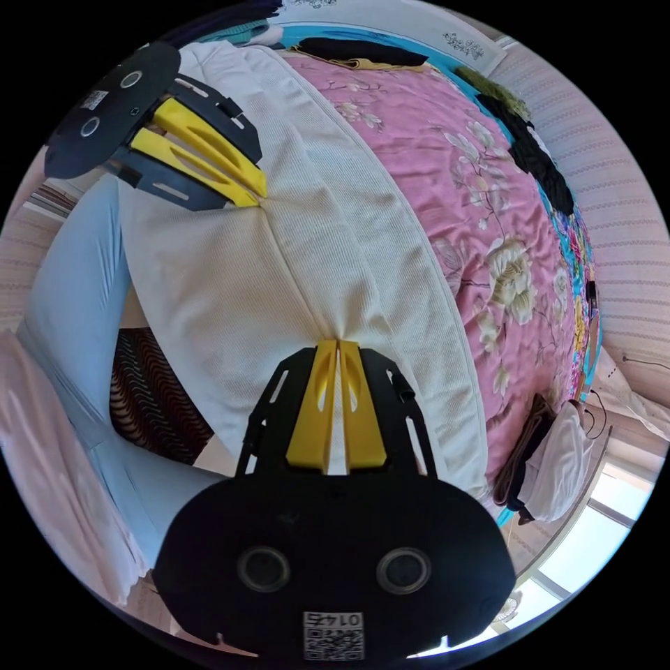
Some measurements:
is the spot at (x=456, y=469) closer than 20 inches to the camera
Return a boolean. True
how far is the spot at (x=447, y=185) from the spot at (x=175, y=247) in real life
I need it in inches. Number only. 19.4
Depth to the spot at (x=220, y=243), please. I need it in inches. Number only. 8.0
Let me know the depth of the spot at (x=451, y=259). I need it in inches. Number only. 11.3
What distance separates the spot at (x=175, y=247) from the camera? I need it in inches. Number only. 7.6
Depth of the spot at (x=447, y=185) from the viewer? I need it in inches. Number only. 11.2
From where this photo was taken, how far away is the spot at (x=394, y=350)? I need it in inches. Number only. 10.4
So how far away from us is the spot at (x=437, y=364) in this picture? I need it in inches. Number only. 10.7
